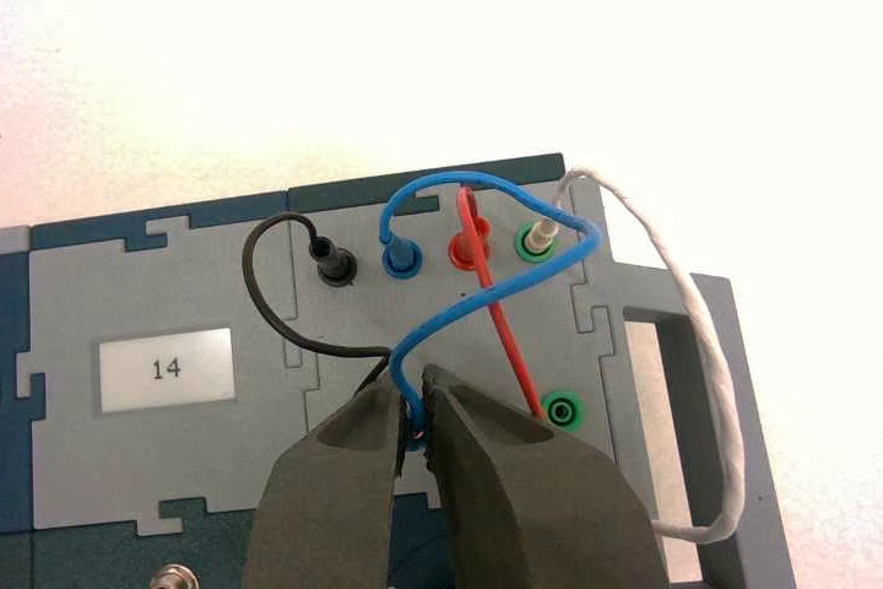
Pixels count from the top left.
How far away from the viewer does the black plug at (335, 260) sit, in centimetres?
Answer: Maybe 16.5 cm.
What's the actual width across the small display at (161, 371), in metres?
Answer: About 0.025 m across.
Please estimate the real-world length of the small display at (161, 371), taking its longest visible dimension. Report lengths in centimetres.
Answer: It comes to about 4.8 cm.
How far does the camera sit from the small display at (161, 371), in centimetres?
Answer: Estimated at 18.5 cm.
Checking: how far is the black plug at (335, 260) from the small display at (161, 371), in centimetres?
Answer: That's roughly 7.7 cm.
